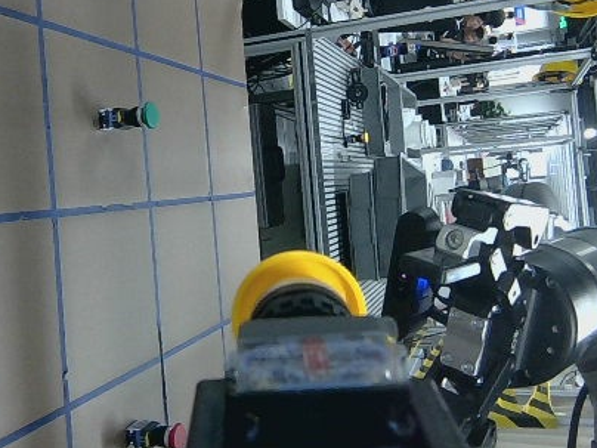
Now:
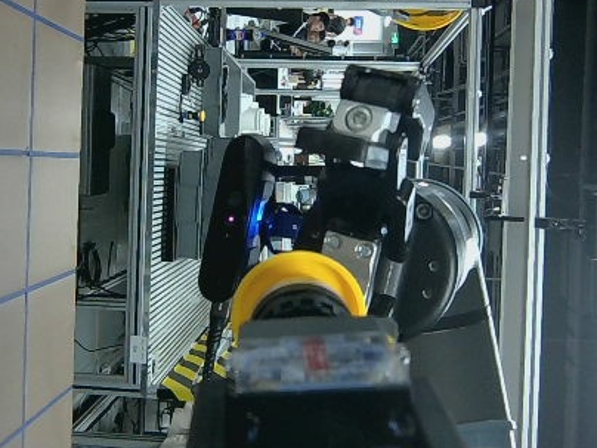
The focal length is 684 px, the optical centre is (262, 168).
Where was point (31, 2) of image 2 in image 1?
[198, 61]
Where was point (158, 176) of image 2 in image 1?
[330, 203]
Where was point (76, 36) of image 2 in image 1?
[239, 83]
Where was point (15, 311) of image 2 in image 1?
[215, 344]
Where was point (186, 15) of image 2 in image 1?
[339, 42]
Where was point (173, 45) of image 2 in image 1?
[329, 73]
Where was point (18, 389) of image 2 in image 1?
hidden
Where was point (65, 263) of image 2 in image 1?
hidden
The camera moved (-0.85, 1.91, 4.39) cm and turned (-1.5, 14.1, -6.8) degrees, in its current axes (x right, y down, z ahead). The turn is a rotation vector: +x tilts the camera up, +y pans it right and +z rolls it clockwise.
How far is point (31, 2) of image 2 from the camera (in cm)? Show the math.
Same point in image 1: (198, 61)
Lens distortion: small
With the camera's turn undone = (198, 61) rotated by (1.5, -14.1, 6.8) degrees = (36, 19)
Disparity in y = 19 - 2 = 17 px
Pixels from centre = 19 - 168 = -149 px
Depth = (focal length * move down - pixels from centre * move ahead) / disparity = (684 * 1.91 - (-149) * 4.39) / 17 = (1306.44 - (-654.11)) / 17 = 1960.55 / 17 = 115.3 cm
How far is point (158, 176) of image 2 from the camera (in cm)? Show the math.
Same point in image 1: (330, 203)
Lens distortion: small
With the camera's turn undone = (330, 203) rotated by (1.5, -14.1, 6.8) degrees = (158, 183)
Disparity in y = 183 - 176 = 7 px, too small to triangulate
Depth by eye ~ 194.0 cm
